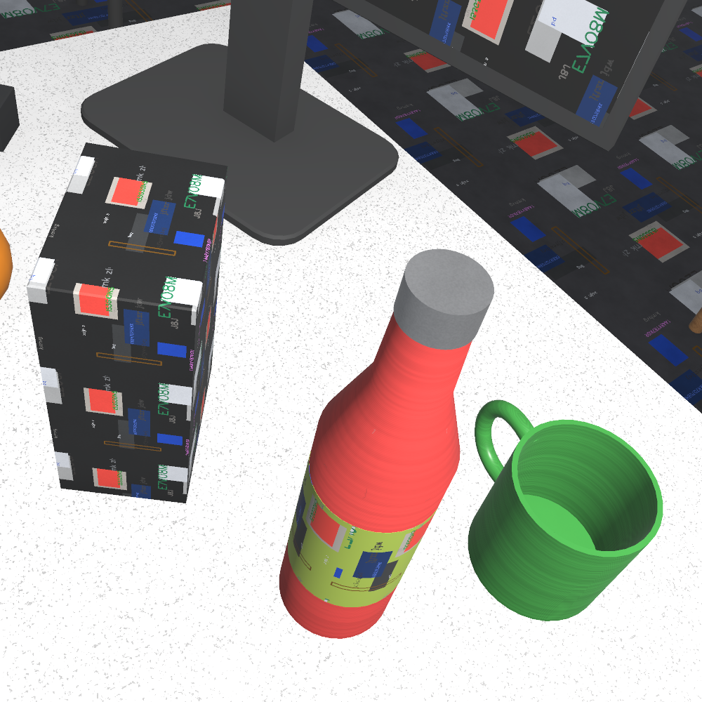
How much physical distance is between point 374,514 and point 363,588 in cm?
6.8

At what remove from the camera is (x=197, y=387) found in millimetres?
412

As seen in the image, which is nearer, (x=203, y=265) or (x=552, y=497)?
(x=203, y=265)

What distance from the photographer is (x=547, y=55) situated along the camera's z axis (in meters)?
0.47

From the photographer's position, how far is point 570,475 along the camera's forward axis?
47.4 cm

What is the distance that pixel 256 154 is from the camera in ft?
2.13

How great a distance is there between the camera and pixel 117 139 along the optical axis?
63.4cm

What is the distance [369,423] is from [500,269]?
352 mm

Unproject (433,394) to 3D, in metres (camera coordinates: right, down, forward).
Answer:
(0.029, 0.015, 0.291)

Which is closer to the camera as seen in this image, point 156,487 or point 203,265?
point 203,265

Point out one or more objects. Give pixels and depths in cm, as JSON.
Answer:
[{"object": "bottle", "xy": [384, 453], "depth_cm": 30.7}, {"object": "monitor", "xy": [334, 152], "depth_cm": 66.9}]

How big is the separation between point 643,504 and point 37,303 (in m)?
0.31

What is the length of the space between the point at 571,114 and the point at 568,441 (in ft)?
0.63

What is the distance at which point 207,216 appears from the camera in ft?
1.23

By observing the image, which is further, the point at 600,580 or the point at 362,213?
the point at 362,213

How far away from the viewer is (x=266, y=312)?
1.831ft

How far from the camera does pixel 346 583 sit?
1.225 feet

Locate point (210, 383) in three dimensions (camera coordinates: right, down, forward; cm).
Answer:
(-8.7, 2.0, 51.2)
